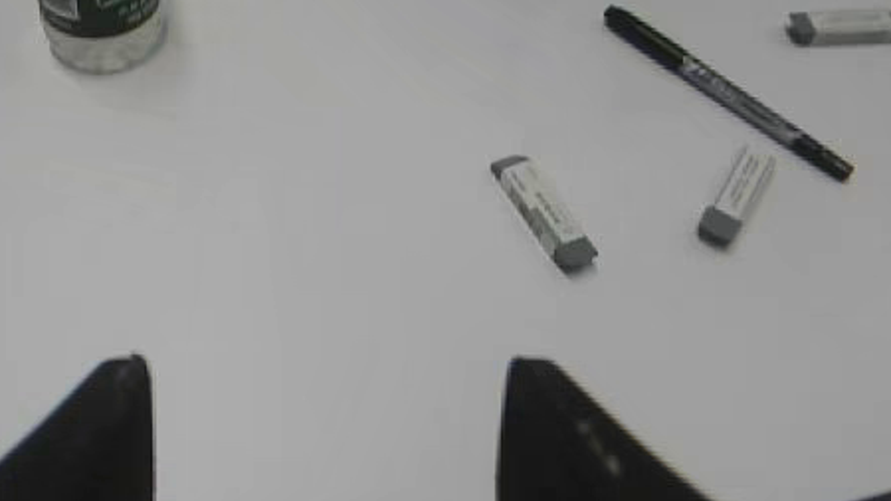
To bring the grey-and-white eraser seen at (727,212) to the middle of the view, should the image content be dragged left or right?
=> left
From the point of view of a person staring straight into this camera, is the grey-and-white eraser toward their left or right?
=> left
